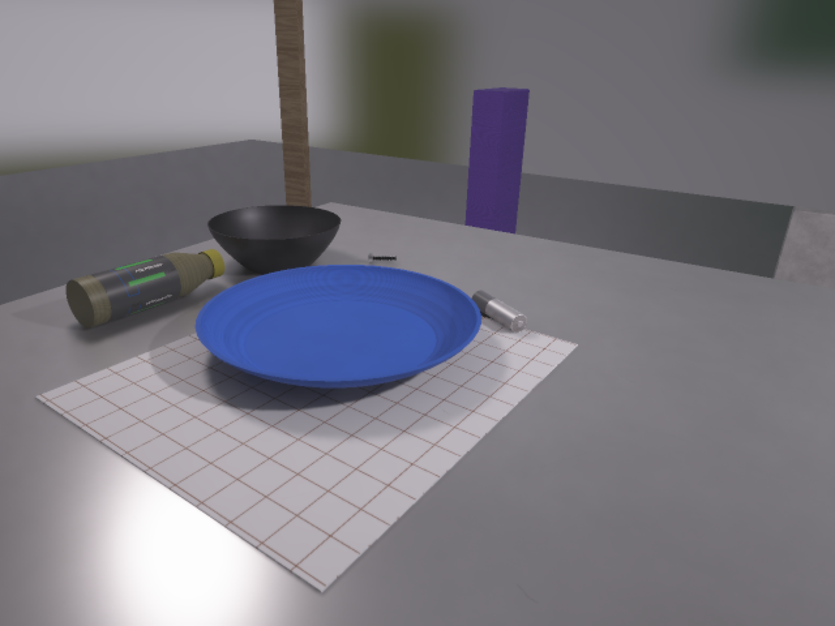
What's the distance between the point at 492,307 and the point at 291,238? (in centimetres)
Approx. 30.7 cm.
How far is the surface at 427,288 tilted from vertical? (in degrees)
Approx. 50 degrees.
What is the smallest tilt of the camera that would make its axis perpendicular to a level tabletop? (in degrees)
Approx. 66 degrees.
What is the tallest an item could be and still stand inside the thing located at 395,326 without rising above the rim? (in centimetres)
Approx. 2.5 cm.
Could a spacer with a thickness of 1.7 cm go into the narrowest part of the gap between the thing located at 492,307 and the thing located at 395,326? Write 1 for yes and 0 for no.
1
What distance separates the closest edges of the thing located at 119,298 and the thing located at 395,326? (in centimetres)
Approx. 6.2 cm.
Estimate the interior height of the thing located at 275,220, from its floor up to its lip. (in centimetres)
Approx. 4.8 cm.
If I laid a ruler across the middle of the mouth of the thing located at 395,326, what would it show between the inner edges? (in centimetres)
Approx. 22.7 cm.
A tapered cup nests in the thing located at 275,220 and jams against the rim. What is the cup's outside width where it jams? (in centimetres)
Approx. 14.6 cm.
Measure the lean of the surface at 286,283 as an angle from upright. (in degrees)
Approx. 51 degrees.
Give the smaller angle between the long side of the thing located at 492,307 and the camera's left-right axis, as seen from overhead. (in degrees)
Approx. 61 degrees.
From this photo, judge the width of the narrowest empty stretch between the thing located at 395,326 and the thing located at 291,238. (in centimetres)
Approx. 3.9 cm.
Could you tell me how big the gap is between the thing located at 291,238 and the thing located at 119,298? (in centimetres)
Approx. 1.4 cm.
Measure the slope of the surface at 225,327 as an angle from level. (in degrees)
Approx. 35 degrees.
